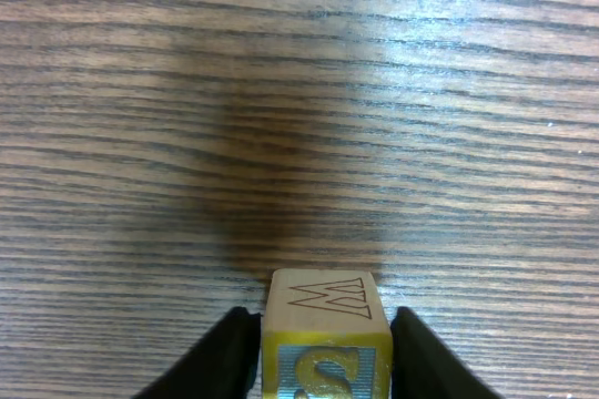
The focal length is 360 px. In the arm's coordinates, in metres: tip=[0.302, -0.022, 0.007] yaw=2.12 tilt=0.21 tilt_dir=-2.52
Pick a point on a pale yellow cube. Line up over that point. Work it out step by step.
Pale yellow cube: pixel (326, 336)
Going straight down, the gripper lands at: (308, 327)
Error right in the picture: about 0.005 m
Error up in the picture: about 0.008 m (measured parallel to the ground, though from here the point appears below the landing spot)
Picture right, in the arm's axes = (cos(yaw), sin(yaw)) = (cos(2.12), sin(2.12)) = (-0.522, 0.853)
Picture up, in the arm's axes = (-sin(yaw), cos(yaw)) = (-0.853, -0.522)
Move = error right * picture right + error up * picture up = 0.005 * (-0.522, 0.853) + 0.008 * (-0.853, -0.522) = (-0.009, 0.000) m
Target = tip + move = (0.302, -0.022) + (-0.009, 0.000) = (0.293, -0.022) m
Distance to move = sqrt((-0.009)^2 + 0.000^2) = 0.009 m
Lined up before moving (within 0.02 m)? 0.009 < 0.02, so yes
